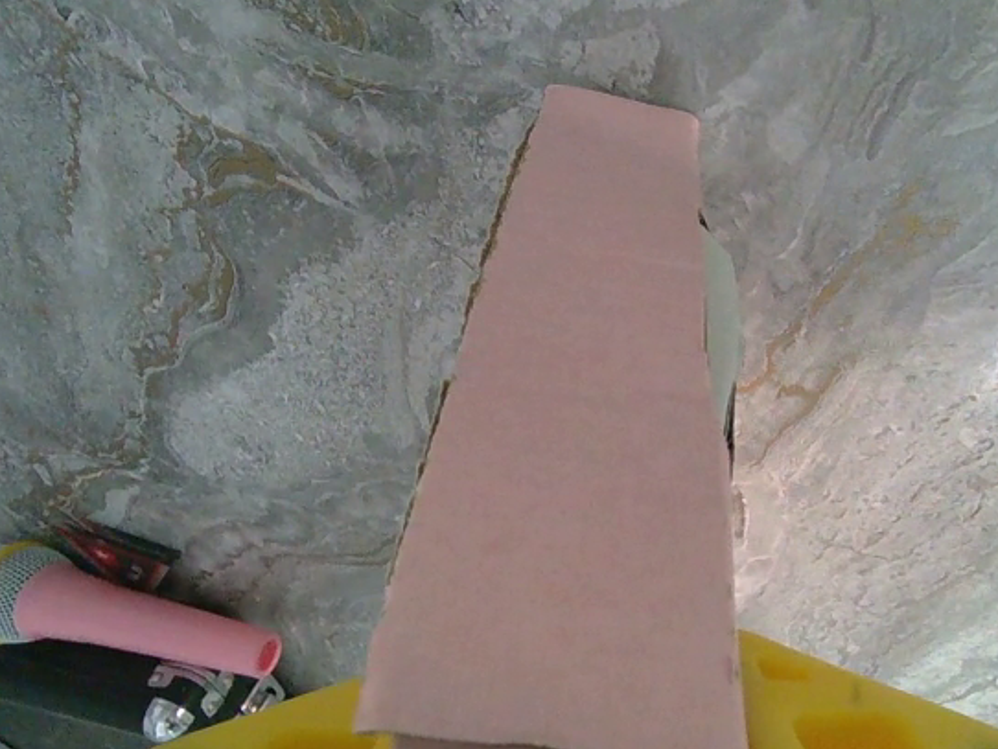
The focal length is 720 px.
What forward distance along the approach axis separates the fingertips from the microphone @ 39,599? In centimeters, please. 21.3 centimeters.
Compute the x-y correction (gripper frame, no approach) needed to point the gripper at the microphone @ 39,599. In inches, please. Left by 10.6 inches, down by 6.6 inches.
